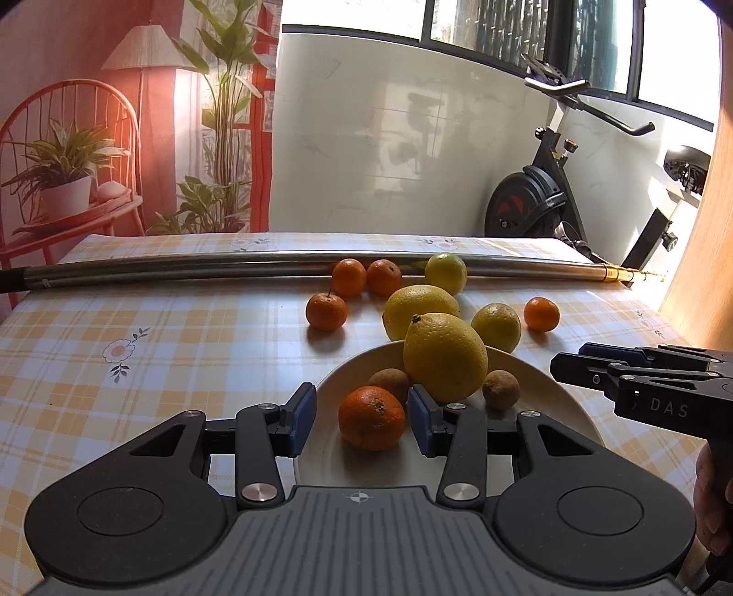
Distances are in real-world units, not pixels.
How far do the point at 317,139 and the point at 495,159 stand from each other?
0.849 m

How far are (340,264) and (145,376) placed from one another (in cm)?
21.0

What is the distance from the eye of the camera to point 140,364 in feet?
0.764

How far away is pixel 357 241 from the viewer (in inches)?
19.02

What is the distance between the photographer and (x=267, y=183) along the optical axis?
1.131 meters

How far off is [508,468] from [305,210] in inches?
54.24

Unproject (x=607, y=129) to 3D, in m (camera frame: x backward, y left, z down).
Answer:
(-0.993, -1.025, -0.750)

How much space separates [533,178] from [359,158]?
2.377 feet

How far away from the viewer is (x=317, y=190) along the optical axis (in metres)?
1.385

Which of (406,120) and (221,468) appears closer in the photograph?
(221,468)

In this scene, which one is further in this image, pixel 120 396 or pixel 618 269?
pixel 618 269

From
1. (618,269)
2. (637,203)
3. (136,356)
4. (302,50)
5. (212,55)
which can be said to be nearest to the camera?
(136,356)

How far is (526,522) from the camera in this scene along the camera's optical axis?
0.157 ft

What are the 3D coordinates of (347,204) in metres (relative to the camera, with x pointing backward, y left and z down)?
(-1.457, 0.054, -0.464)

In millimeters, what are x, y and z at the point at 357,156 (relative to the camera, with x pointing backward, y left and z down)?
(-1347, 12, -652)

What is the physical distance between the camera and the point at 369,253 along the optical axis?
0.376 m

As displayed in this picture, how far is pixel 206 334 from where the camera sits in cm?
27.6

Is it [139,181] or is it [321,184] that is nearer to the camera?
[139,181]

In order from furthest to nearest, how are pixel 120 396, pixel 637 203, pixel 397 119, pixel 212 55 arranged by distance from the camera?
pixel 397 119
pixel 637 203
pixel 212 55
pixel 120 396

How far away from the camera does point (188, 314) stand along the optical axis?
29.4 cm

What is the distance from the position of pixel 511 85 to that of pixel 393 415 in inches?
66.27

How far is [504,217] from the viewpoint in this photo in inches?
53.16

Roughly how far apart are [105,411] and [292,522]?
0.220 meters
